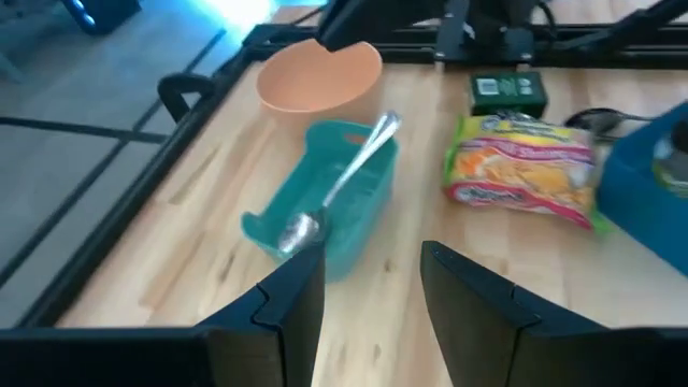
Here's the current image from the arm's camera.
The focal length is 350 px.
[request] If the hand sits mid-frame, which side of it, left or right, has less room to spare because of the blue container located at (648, 211)?
Options: left | right
[reply] right
[request] Which side of the lime chili shrimp ramen packet located at (519, 161) do I nudge, right or left, so it ends up farther from the middle of the image?
Options: right | left
[reply] left
